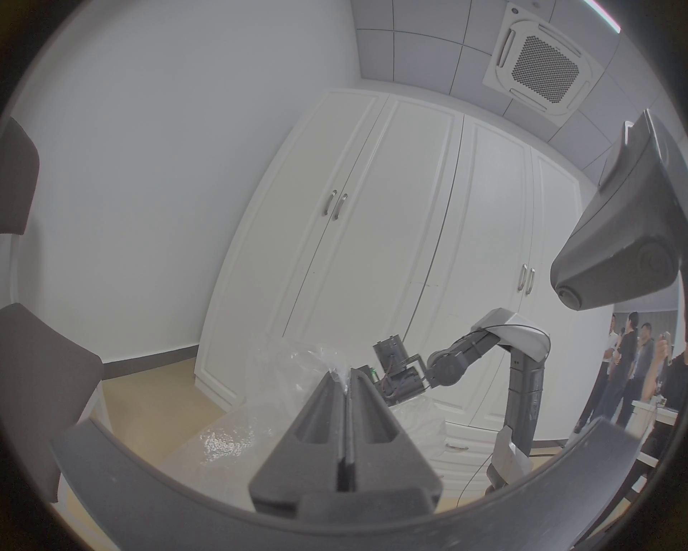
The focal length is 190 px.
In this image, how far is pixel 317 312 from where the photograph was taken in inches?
25.40

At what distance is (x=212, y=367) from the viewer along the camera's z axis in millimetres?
693

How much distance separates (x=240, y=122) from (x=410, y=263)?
1014 mm

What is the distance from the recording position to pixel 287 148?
765 millimetres

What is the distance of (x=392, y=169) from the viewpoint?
2.195 feet

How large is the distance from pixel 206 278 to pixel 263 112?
961 millimetres

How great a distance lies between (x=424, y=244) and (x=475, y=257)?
0.20m

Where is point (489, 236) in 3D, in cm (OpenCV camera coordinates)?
(55.4, -15.4, 58.1)

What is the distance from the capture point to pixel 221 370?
2.240 feet

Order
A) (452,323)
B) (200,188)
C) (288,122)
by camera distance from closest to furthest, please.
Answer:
(452,323) < (200,188) < (288,122)

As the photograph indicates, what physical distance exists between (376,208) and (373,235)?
106 mm

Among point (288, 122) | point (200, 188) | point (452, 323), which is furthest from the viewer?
point (288, 122)

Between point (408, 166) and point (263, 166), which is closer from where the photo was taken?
point (408, 166)

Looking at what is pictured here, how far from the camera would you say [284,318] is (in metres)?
0.66

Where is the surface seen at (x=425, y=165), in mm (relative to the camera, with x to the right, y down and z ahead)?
(338, -457, 651)

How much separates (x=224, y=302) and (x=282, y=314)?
0.29 m

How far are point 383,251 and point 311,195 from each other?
1.212 ft

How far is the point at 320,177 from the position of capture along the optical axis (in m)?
0.71

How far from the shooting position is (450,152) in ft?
2.11

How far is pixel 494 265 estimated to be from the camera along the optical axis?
1.857ft

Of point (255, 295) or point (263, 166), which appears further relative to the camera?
point (263, 166)

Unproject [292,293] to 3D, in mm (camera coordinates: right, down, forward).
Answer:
(-187, 62, 668)

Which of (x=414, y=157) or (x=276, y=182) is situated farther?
(x=276, y=182)
